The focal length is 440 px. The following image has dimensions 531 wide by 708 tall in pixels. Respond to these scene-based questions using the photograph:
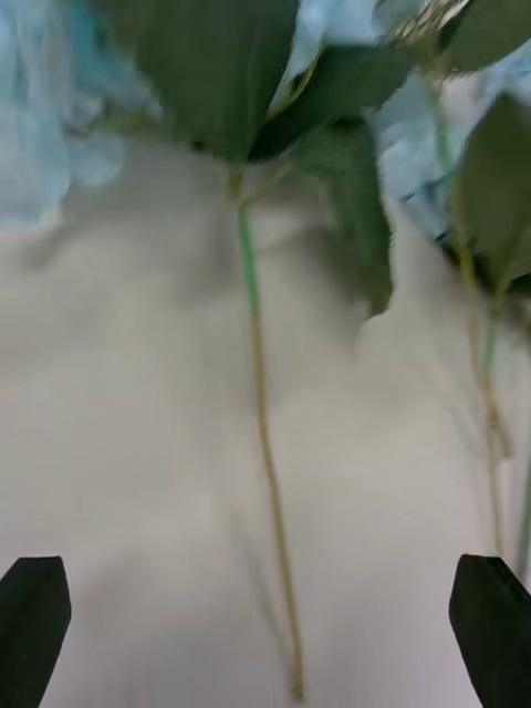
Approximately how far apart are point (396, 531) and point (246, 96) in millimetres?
202

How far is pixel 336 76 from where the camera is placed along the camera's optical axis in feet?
0.588

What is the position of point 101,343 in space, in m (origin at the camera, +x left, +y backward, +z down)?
(0.062, -0.166, -0.004)

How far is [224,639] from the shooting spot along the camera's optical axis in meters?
0.163

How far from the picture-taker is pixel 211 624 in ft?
0.533

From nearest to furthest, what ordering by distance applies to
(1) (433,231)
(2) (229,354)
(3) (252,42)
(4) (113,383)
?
(3) (252,42), (4) (113,383), (2) (229,354), (1) (433,231)

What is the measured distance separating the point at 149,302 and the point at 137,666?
0.133 metres

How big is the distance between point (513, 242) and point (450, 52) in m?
0.119

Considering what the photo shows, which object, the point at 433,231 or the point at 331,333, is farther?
the point at 433,231

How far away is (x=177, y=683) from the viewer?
15.3 centimetres

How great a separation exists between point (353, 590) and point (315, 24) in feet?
0.787

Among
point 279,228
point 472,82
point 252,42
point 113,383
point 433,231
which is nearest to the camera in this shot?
point 252,42

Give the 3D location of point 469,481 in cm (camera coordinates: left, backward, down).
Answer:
(-11.8, -24.6, 7.3)

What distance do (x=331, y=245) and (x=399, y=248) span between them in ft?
0.174

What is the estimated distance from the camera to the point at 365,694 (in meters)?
0.186

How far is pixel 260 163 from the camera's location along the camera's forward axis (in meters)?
0.219

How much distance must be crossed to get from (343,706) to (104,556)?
122 millimetres

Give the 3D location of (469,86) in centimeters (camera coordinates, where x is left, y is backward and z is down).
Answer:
(-16.7, -34.7, -21.7)

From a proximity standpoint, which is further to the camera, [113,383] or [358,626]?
[358,626]

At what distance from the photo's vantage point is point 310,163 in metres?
0.174

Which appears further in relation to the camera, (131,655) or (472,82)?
(472,82)

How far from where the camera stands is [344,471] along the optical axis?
0.677 feet

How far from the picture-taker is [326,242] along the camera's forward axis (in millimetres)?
234
